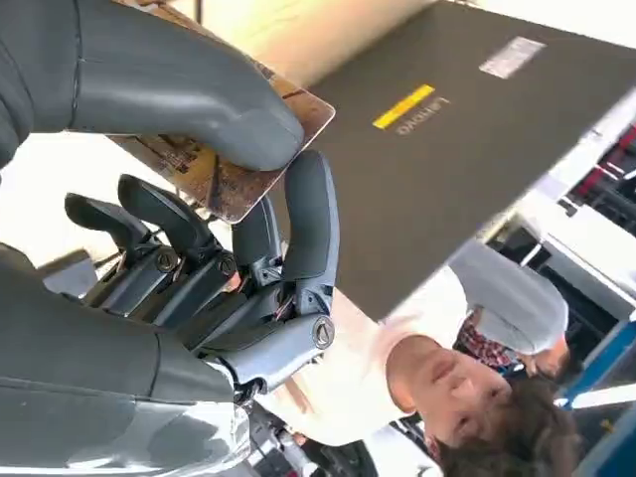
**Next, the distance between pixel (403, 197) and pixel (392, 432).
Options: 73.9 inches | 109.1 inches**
73.9 inches

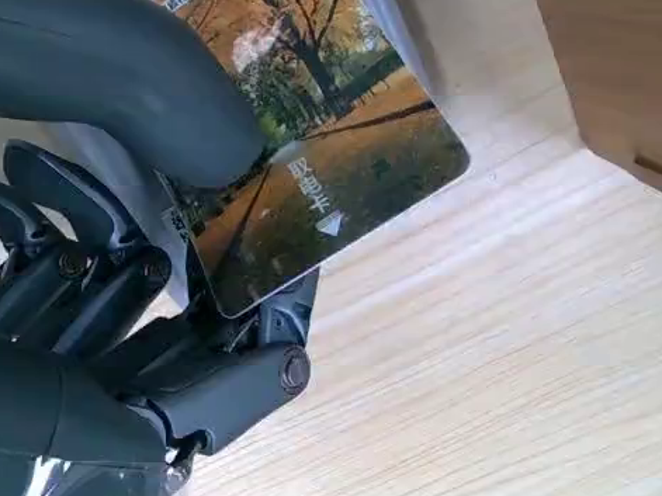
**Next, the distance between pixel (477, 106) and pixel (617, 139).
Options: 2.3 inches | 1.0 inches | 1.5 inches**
1.5 inches

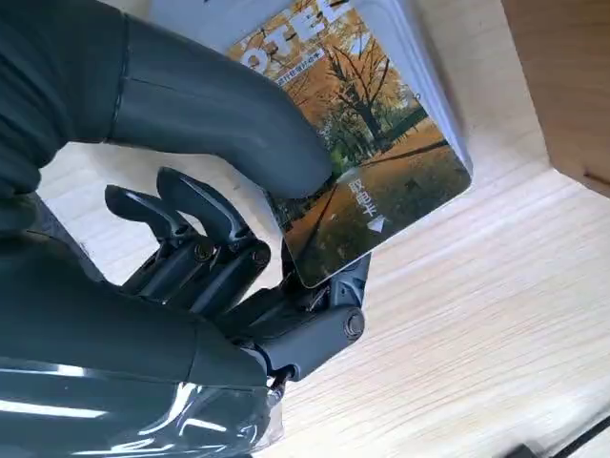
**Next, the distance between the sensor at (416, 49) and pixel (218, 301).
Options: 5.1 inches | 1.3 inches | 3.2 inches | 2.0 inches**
5.1 inches

